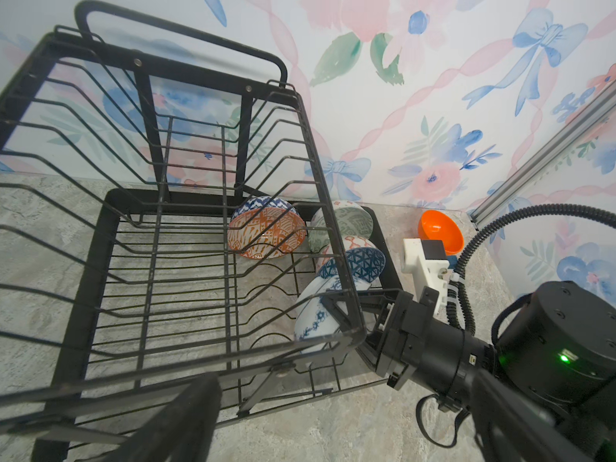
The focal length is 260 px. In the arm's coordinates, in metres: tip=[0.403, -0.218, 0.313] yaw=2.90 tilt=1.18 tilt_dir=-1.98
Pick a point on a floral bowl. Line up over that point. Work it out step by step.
Floral bowl: at (315, 324)
Going straight down, the gripper lands at: (251, 441)
Error right in the picture ≈ 0.030 m
Error up in the picture ≈ 0.083 m
Picture right, in the arm's axes = (cos(yaw), sin(yaw)) = (cos(2.90), sin(2.90)) = (-0.971, 0.239)
Picture up, in the arm's axes = (-sin(yaw), cos(yaw)) = (-0.239, -0.971)
Move = error right · picture right + error up · picture up = 0.030 · (-0.971, 0.239) + 0.083 · (-0.239, -0.971) = (-0.049, -0.073) m
Target = tip + move = (0.403, -0.218) + (-0.049, -0.073) = (0.354, -0.291) m
Distance to move = √((-0.049)² + (-0.073)²) = 0.088 m
Lined up already (within 0.02 m)? 0.088 ≥ 0.02, so no
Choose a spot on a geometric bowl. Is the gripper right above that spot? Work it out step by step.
Geometric bowl: at (359, 263)
Going straight down, the gripper lands at: (251, 441)
Error right in the picture ≈ 0.105 m
Error up in the picture ≈ 0.198 m
Picture right, in the arm's axes = (cos(yaw), sin(yaw)) = (cos(2.90), sin(2.90)) = (-0.971, 0.239)
Picture up, in the arm's axes = (-sin(yaw), cos(yaw)) = (-0.239, -0.971)
Move = error right · picture right + error up · picture up = 0.105 · (-0.971, 0.239) + 0.198 · (-0.239, -0.971) = (-0.149, -0.167) m
Target = tip + move = (0.403, -0.218) + (-0.149, -0.167) = (0.254, -0.385) m
Distance to move = √((-0.149)² + (-0.167)²) = 0.224 m
Lined up (within 0.02 m)? 0.224 ≥ 0.02, so no
